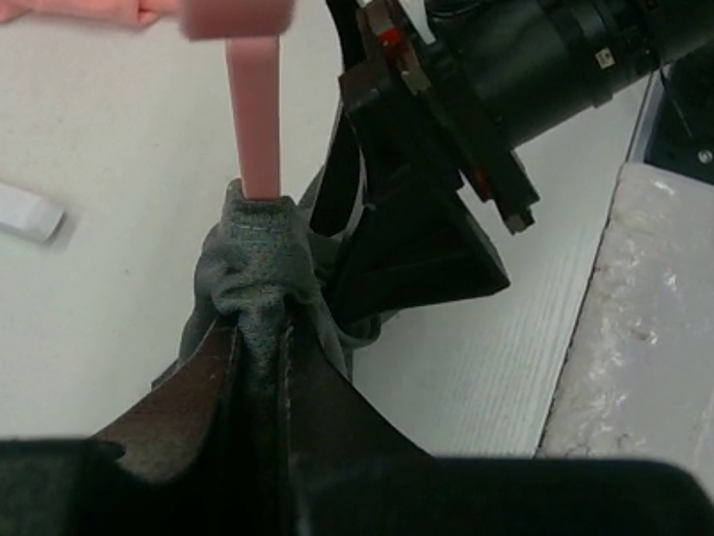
Nearer to camera: point x=0, y=113, or point x=275, y=216?
Answer: point x=275, y=216
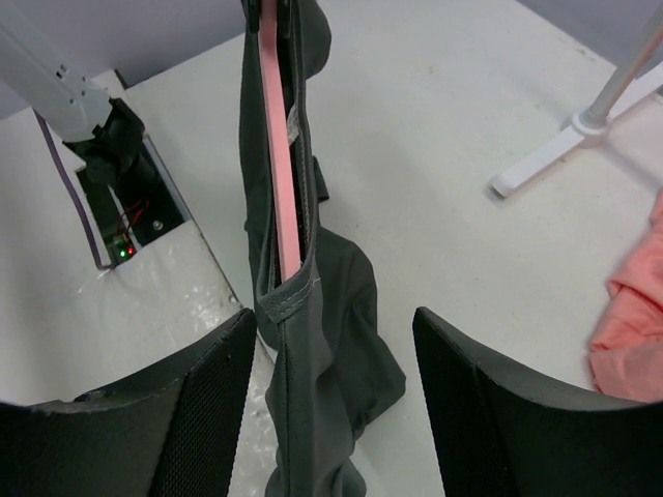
Nearer to camera: point x=8, y=118, or point x=298, y=467?
Answer: point x=298, y=467
